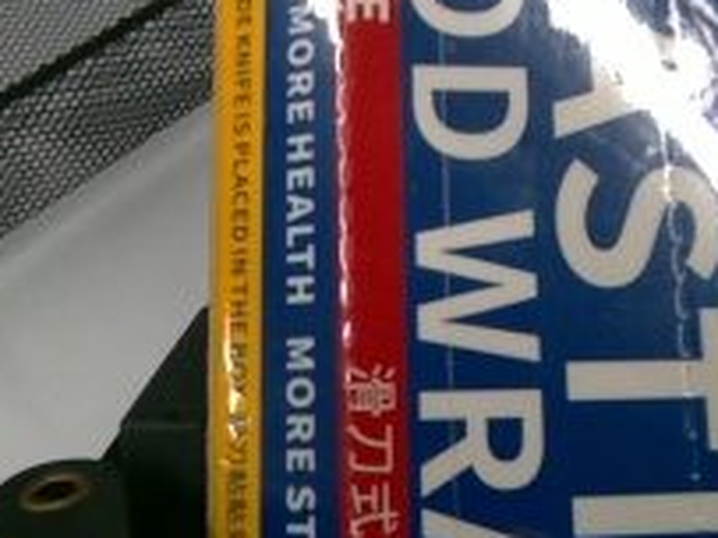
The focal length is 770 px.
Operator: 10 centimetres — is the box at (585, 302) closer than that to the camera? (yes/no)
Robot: yes
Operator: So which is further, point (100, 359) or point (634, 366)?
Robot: Point (100, 359) is the more distant one.
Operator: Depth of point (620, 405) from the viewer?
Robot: Its depth is about 5.3 centimetres.
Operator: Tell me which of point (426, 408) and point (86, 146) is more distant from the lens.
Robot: Point (86, 146), by depth.
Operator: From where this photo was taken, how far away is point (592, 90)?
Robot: Point (592, 90) sits about 5.7 centimetres away.
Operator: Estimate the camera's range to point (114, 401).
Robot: Somewhere near 22.9 centimetres.
